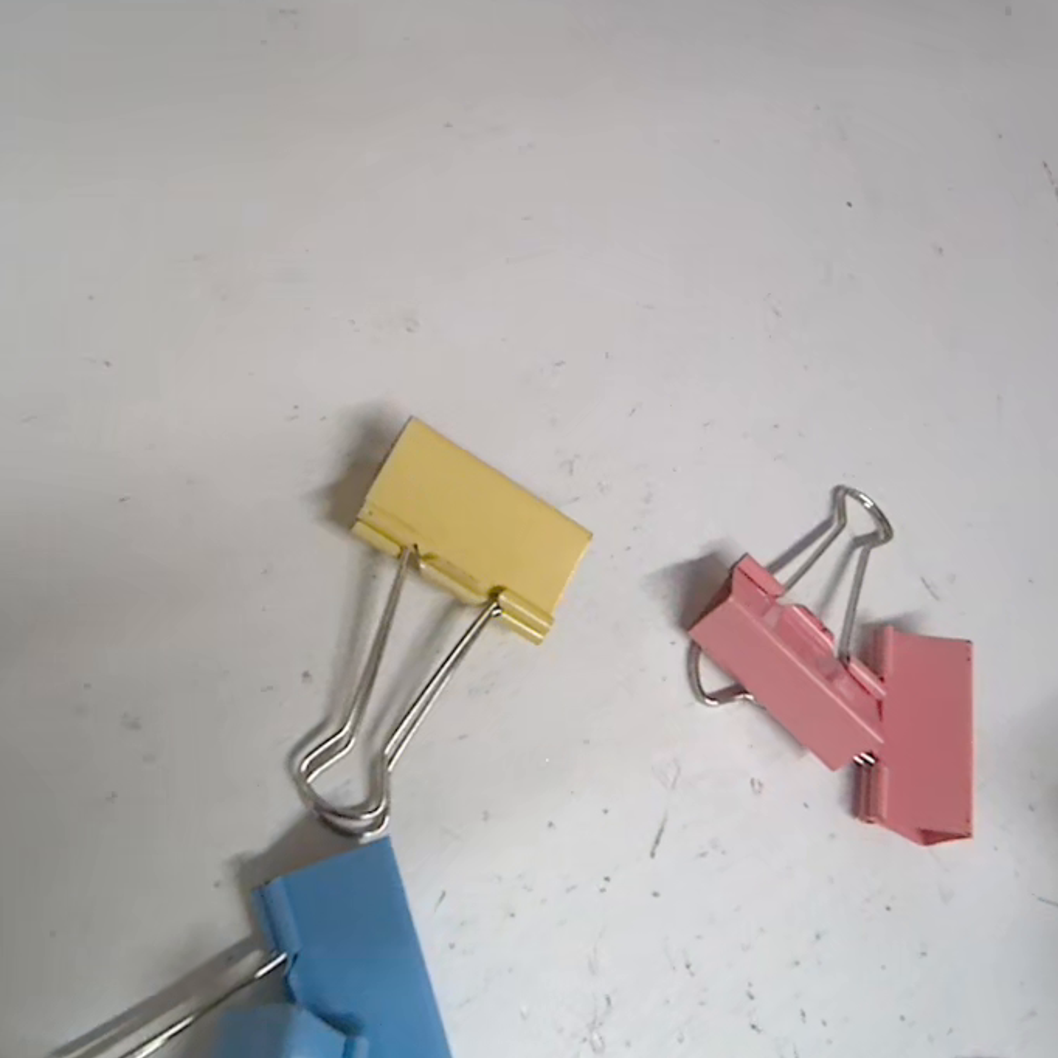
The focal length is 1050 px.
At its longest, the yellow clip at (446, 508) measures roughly 50 mm.
